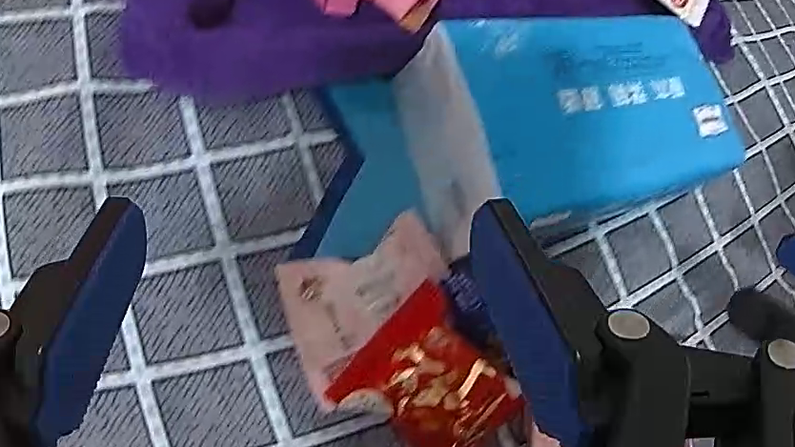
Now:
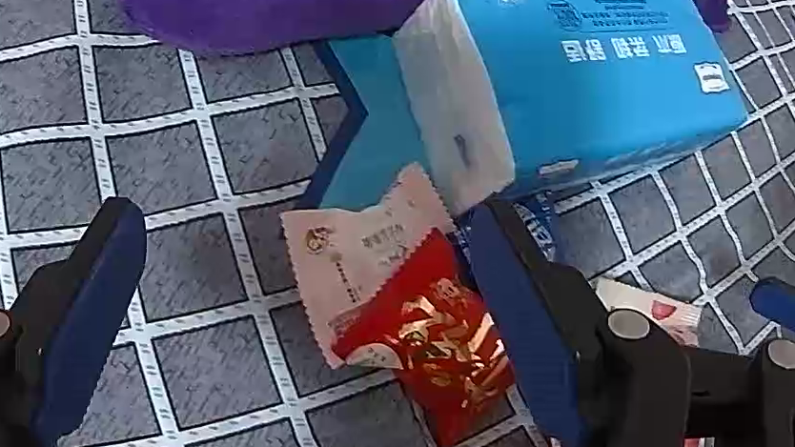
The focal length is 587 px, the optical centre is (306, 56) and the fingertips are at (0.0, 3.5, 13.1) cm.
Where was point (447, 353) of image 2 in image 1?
[437, 400]
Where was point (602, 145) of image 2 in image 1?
[597, 194]
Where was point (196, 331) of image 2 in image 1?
[195, 374]
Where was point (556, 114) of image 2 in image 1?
[550, 166]
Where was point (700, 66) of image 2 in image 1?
[698, 109]
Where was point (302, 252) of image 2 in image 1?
[296, 302]
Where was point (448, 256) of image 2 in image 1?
[440, 305]
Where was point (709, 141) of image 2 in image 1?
[708, 179]
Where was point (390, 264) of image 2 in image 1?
[382, 312]
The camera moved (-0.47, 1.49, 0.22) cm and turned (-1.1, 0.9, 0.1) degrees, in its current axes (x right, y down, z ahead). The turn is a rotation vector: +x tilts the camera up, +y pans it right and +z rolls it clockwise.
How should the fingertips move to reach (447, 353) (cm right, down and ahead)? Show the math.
Same point in image 1: (437, 400)
Lens distortion: too large to triangulate
Depth by eye ≈ 16.8 cm
Right of the camera ≈ 4.5 cm
Down from the camera ≈ 9.6 cm
Offset = (right, down, depth) - fingertips = (4.5, 9.6, 16.8) - (0.0, 3.5, 13.1) = (4.5, 6.1, 3.7) cm
Between the fingers? no
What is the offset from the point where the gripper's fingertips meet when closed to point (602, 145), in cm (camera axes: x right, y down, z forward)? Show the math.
Same point in image 1: (597, 194)
Lens distortion: too large to triangulate
Depth by eye ≈ 19.5 cm
Right of the camera ≈ 10.9 cm
Down from the camera ≈ 3.3 cm
Offset = (right, down, depth) - fingertips = (10.9, 3.3, 19.5) - (0.0, 3.5, 13.1) = (10.9, -0.2, 6.4) cm
Between the fingers? no
